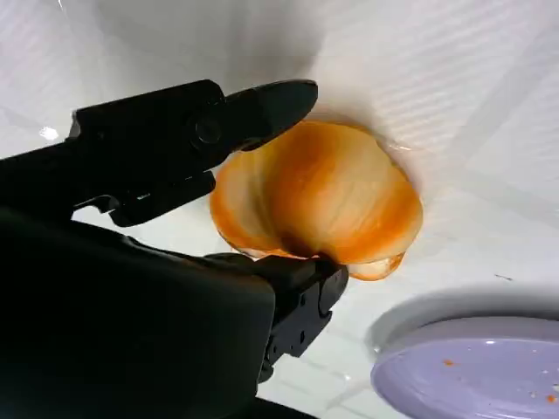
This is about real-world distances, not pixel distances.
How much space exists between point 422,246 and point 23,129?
24.7 centimetres

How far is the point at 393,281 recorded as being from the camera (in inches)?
8.33

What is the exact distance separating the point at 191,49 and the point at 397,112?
0.09 meters

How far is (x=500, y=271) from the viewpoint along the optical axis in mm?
179

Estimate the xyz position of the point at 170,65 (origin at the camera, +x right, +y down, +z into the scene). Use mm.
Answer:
(-49, -67, 153)

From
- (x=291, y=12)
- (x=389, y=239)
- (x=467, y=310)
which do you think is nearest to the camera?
(x=291, y=12)

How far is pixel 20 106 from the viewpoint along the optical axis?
19.8 centimetres

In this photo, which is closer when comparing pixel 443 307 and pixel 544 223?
pixel 544 223

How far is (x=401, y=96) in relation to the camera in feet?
0.43

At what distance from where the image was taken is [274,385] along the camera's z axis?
404 mm

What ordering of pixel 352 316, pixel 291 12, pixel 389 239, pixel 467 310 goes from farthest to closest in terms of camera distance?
pixel 352 316 → pixel 467 310 → pixel 389 239 → pixel 291 12

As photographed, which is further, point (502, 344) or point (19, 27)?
point (502, 344)

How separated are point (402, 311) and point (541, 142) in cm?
13.9

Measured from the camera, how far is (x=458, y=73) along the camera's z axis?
121 millimetres

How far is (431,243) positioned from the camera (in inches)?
7.04

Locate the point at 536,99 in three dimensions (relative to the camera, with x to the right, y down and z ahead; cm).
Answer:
(9.0, -4.0, 11.9)

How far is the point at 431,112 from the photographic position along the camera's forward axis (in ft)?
0.43

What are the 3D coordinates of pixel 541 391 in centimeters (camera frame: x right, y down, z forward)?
(19.4, 13.2, 25.1)

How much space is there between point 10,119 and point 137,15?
0.12 m

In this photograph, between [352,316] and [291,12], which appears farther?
[352,316]

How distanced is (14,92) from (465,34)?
227mm

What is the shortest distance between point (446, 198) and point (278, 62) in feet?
0.32

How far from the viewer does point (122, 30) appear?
0.493 ft
